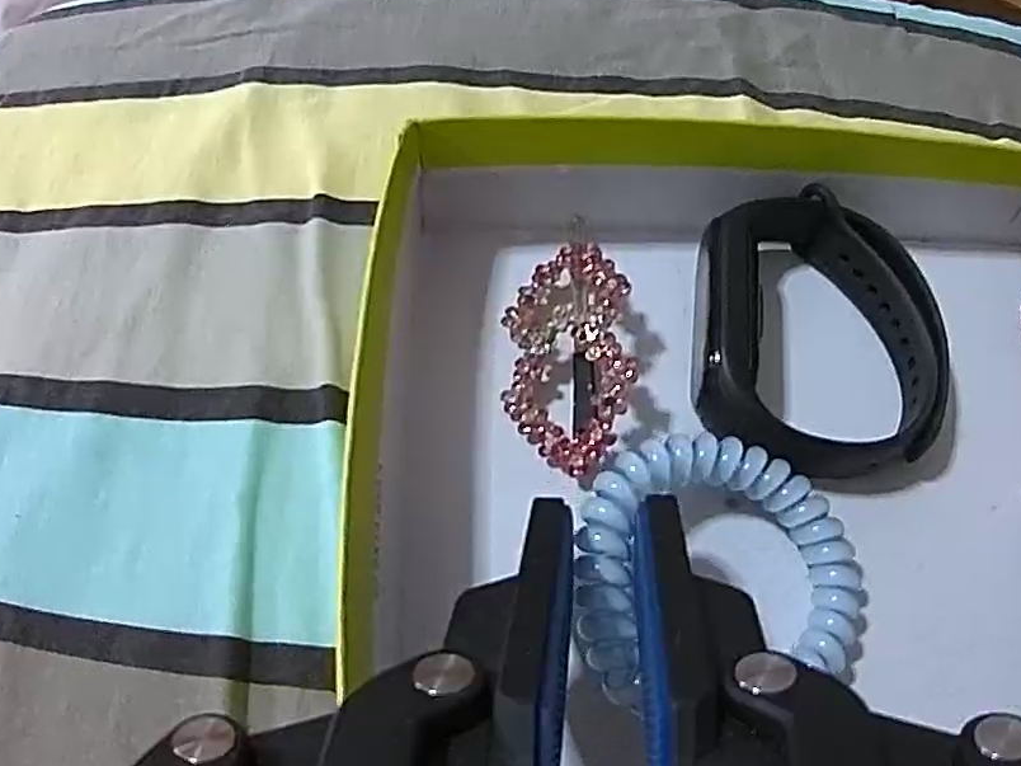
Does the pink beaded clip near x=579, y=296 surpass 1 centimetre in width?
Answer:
yes
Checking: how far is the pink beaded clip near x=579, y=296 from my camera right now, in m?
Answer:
It's roughly 0.162 metres from the lens.
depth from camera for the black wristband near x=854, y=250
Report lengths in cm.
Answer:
About 16.6 centimetres.
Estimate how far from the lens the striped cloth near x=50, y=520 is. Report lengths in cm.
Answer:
Its depth is about 12.5 centimetres.
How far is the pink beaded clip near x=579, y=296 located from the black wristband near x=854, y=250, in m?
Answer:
0.061 metres
